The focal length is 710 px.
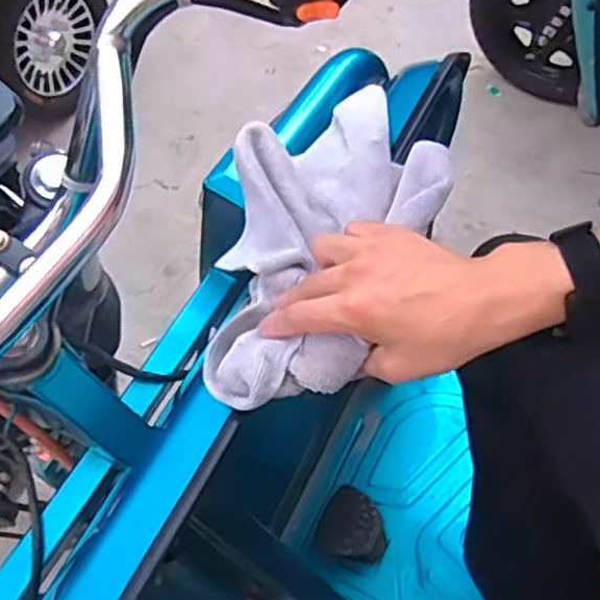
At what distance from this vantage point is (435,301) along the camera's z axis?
15.94 inches

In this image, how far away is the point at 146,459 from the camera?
2.117 ft

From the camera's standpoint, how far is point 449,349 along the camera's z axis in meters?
0.411

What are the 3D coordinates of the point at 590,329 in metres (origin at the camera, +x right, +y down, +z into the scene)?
(0.171, 0.017, 0.416)

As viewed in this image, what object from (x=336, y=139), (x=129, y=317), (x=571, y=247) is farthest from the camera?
(x=129, y=317)

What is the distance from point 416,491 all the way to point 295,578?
0.844 ft

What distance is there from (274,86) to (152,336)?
779 millimetres

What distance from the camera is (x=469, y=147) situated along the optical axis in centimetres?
169.9

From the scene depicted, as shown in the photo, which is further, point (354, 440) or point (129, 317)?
point (129, 317)

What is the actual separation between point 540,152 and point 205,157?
0.850m

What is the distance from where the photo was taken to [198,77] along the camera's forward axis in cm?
181.2

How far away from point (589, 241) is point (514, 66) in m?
1.541

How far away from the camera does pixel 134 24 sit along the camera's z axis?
0.436 m

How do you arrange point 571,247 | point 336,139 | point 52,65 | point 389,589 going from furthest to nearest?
1. point 52,65
2. point 389,589
3. point 336,139
4. point 571,247

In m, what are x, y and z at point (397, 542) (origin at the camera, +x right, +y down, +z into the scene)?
(0.135, 0.333, 1.004)

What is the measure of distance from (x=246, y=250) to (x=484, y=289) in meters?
0.198

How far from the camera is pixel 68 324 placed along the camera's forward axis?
0.749 meters

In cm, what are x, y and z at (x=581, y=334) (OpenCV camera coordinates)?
(16.8, 2.0, 42.0)

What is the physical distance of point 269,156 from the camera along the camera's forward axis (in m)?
0.543

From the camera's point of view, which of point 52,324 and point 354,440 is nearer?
point 52,324

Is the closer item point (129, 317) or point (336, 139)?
point (336, 139)

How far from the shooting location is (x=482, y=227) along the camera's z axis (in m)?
1.636

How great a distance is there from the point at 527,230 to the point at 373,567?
94.4 cm
